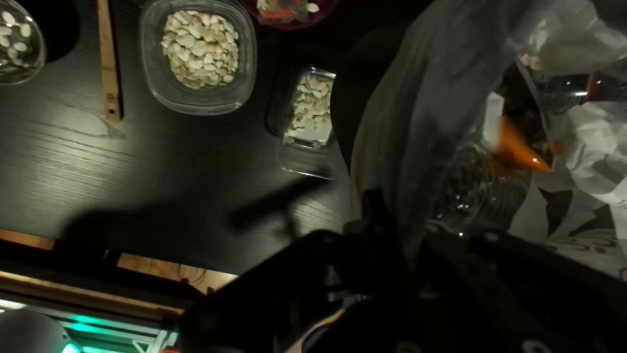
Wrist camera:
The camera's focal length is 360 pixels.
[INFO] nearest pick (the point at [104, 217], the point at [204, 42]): the point at [204, 42]
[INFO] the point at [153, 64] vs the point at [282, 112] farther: the point at [282, 112]
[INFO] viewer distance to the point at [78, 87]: 575mm
